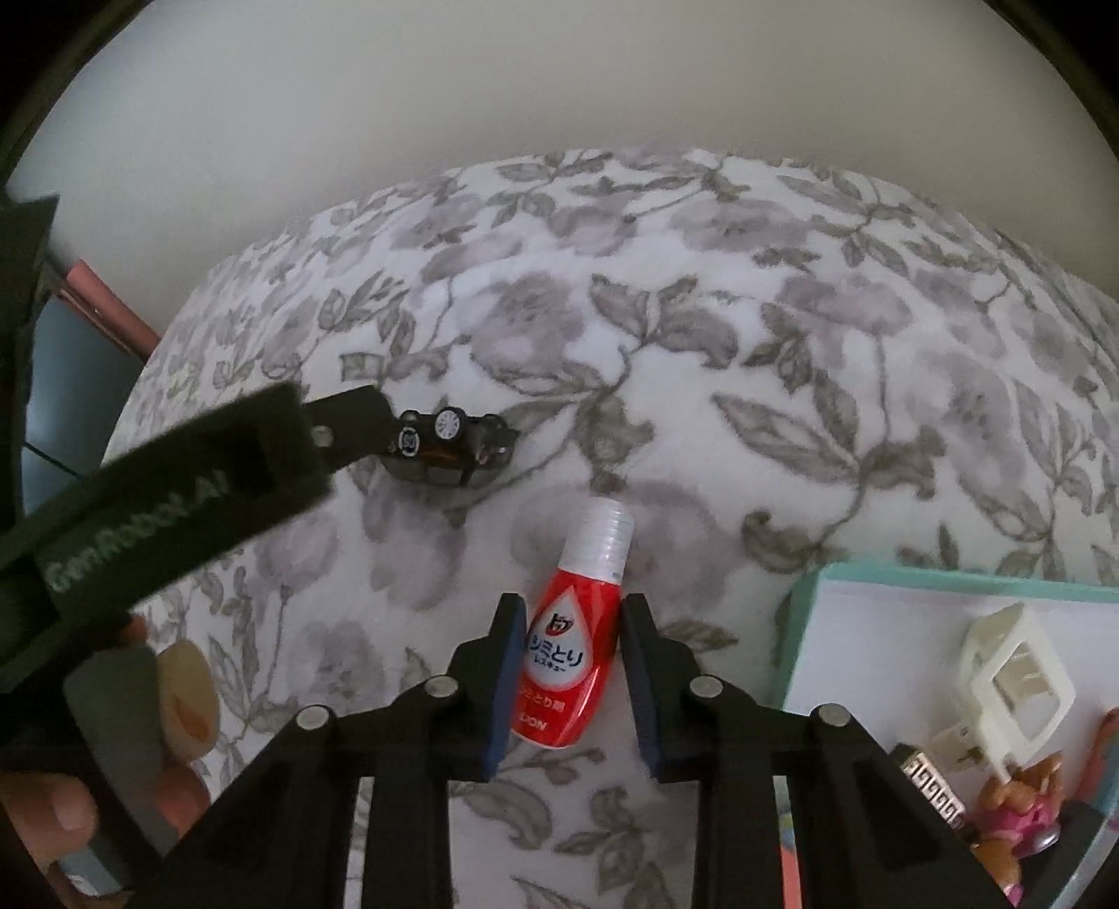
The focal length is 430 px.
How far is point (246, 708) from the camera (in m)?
0.157
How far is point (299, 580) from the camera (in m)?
0.174
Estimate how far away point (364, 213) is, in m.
0.312
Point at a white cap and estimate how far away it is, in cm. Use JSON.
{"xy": [596, 550], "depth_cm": 12.6}
